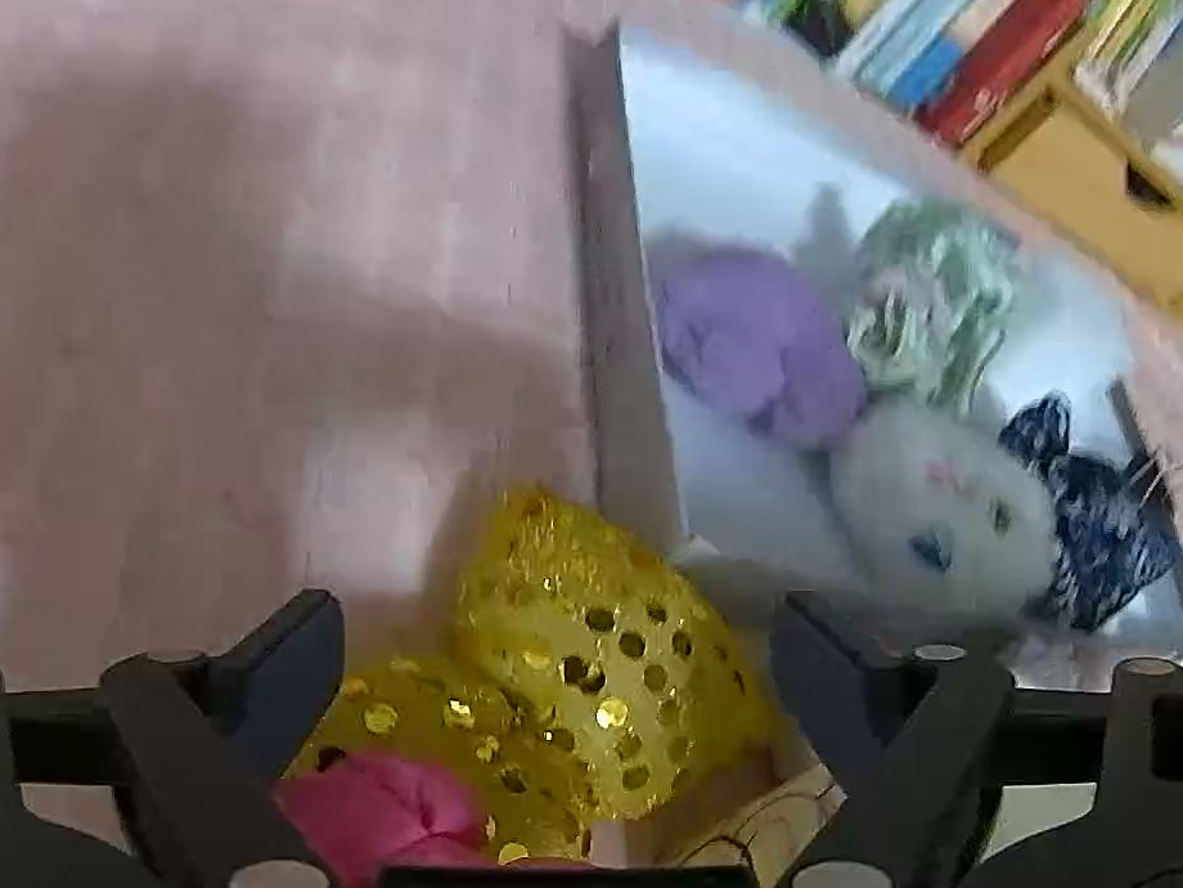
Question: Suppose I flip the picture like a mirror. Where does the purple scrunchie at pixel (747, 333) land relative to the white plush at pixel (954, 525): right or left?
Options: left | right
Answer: right

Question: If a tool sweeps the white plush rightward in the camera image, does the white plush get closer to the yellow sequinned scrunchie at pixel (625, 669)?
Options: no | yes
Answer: no

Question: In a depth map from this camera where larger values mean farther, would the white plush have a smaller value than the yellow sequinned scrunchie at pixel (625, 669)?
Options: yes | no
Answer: no

